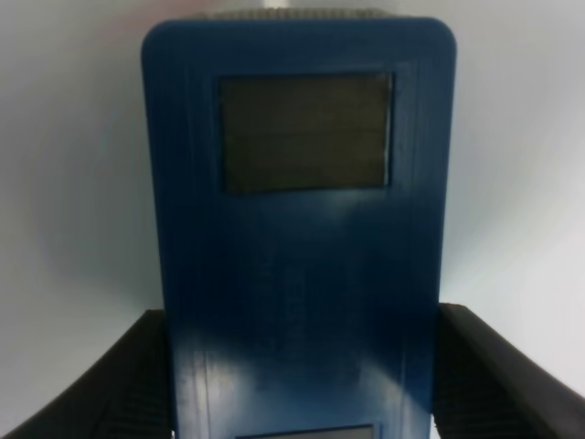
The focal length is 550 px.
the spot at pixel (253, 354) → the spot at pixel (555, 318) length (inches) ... 4
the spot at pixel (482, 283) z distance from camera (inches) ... 6
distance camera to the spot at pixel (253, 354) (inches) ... 4
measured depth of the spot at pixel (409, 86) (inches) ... 4
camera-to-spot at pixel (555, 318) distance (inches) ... 6
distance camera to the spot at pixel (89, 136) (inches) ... 5
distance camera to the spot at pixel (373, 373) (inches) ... 4
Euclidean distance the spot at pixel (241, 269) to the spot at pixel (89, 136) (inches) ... 2
